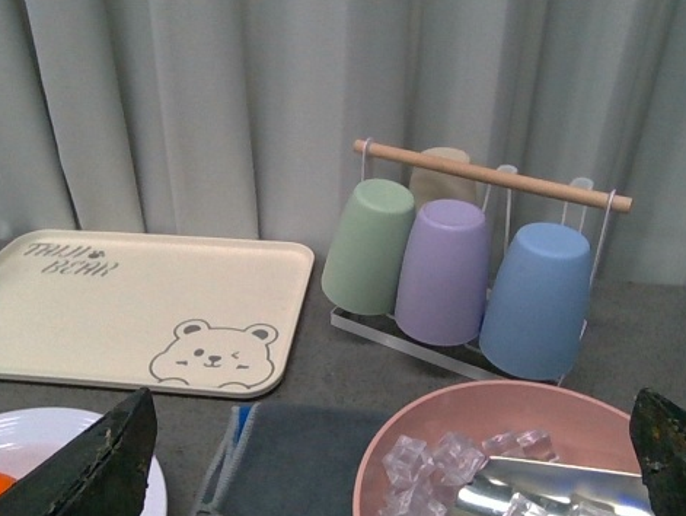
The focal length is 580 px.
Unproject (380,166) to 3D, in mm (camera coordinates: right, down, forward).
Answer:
(38, -92, 590)

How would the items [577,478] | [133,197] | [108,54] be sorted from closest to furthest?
1. [577,478]
2. [108,54]
3. [133,197]

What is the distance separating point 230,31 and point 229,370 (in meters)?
0.342

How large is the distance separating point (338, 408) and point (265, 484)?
0.087 metres

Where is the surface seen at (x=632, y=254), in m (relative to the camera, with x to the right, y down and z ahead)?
(0.352, -0.004, 0.707)

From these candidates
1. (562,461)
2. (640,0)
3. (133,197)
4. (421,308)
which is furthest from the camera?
(133,197)

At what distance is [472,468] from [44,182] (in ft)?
2.017

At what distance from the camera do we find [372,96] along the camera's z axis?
0.620m

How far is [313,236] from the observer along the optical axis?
724 mm

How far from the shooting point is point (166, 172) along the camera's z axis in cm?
69.9

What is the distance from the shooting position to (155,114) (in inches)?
26.10

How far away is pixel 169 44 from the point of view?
0.587 meters

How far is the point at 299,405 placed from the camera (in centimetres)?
46.8

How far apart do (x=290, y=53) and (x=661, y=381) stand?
48.7 centimetres

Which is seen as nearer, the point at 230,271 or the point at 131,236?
the point at 230,271

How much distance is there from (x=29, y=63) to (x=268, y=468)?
515mm

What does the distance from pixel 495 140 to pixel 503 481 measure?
0.406 m

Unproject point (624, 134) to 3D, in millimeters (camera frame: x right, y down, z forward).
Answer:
(307, -134, 638)

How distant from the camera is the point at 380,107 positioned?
62.9cm

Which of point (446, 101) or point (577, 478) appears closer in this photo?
point (577, 478)

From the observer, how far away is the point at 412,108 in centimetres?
65.3

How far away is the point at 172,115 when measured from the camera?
2.070 ft

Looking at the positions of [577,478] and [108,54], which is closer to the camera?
[577,478]
